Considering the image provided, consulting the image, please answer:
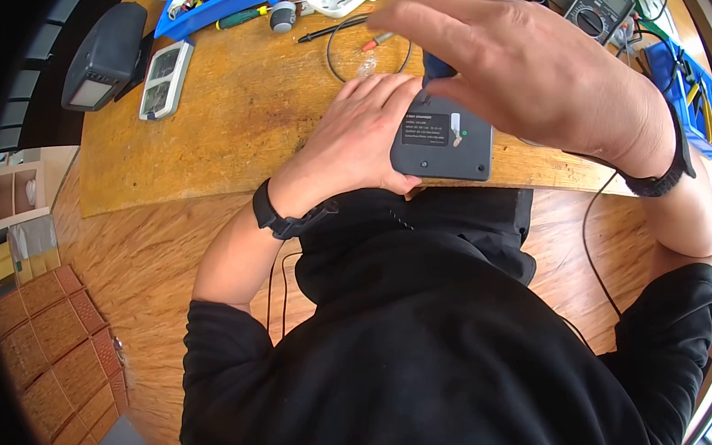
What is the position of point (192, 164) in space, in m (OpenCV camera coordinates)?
(-0.273, -0.097, 0.378)

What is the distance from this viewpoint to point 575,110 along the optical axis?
0.086 meters

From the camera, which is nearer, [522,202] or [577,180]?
[577,180]

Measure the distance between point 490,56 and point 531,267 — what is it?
1.500ft

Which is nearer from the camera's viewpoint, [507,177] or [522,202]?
[507,177]

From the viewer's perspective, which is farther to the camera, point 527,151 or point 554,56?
point 527,151

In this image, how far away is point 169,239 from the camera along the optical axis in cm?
142.4

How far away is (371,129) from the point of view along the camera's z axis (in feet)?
0.817

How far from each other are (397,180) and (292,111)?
6.99 inches

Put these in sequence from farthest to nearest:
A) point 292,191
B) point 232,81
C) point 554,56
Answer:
point 232,81
point 292,191
point 554,56

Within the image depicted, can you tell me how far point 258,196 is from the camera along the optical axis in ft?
0.910

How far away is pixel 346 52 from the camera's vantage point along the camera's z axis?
31.5 centimetres

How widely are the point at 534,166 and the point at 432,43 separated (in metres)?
0.282

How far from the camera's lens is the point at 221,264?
292 mm

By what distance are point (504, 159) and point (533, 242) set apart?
1009mm

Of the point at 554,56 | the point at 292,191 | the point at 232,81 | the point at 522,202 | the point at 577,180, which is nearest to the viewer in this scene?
the point at 554,56

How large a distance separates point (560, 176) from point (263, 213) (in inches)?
15.17

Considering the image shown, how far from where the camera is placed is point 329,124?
26.5 centimetres

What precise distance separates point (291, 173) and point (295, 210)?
0.120 feet

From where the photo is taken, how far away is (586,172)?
287mm

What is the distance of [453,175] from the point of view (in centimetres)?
29.6

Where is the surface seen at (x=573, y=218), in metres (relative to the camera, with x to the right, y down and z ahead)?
(1.042, -0.034, 0.995)

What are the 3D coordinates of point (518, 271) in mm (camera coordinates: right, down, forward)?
(296, 89, 424)
